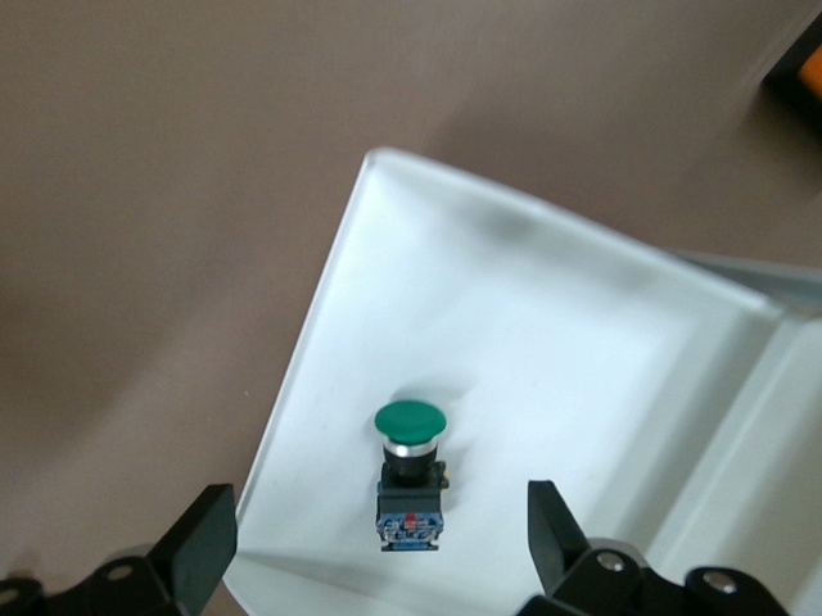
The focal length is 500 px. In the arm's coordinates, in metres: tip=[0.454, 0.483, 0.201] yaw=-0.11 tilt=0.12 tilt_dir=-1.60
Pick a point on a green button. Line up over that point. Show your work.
Green button: pixel (409, 422)
Where the gripper would land: (390, 367)
Error right in the image ≈ 0.010 m
Error up in the image ≈ -0.023 m
Image right, in the arm's axes = (cos(yaw), sin(yaw)) = (cos(-0.11), sin(-0.11)) = (0.994, -0.110)
Image up, in the arm's axes = (-sin(yaw), cos(yaw)) = (0.110, 0.994)
Move = error right · image right + error up · image up = 0.010 · (0.994, -0.110) + (-0.023) · (0.110, 0.994) = (0.007, -0.024) m
Target = tip + move = (0.454, 0.483) + (0.007, -0.024) = (0.461, 0.459) m
Length of the move = √(0.007² + (-0.024)²) = 0.025 m
Lined up to begin with (within 0.02 m)? 0.025 ≥ 0.02, so no
